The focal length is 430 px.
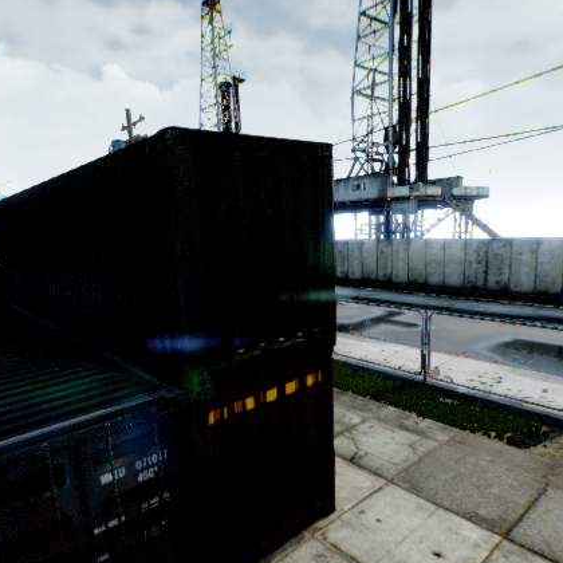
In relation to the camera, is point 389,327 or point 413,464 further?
point 389,327

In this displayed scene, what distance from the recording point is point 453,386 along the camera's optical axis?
12465mm

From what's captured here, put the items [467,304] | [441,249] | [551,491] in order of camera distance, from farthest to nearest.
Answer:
[441,249] > [467,304] > [551,491]

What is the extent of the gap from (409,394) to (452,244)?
1618cm

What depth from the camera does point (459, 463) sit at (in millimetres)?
8525

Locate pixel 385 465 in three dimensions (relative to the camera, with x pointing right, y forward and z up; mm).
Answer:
(2102, 8511, -3781)

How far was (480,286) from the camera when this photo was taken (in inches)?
984

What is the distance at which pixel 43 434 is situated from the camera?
13.3 feet

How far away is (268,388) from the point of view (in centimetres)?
595

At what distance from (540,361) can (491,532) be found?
397 inches

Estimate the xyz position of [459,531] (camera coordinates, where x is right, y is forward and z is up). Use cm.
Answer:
(281, 661, -400)

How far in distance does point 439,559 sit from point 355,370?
346 inches

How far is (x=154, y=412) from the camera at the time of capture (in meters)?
4.81

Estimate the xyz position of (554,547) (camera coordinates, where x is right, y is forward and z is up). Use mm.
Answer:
(4054, 6237, -3987)

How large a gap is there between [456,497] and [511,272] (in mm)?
19169

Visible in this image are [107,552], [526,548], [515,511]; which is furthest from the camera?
[515,511]

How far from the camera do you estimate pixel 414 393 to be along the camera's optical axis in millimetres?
12183

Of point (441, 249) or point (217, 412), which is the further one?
point (441, 249)

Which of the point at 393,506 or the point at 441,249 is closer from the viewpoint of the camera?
the point at 393,506

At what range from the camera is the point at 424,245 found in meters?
27.3

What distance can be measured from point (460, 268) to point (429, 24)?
76.9 feet

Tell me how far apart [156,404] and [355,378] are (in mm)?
9514

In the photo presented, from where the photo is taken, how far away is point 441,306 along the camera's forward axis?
23.6 m
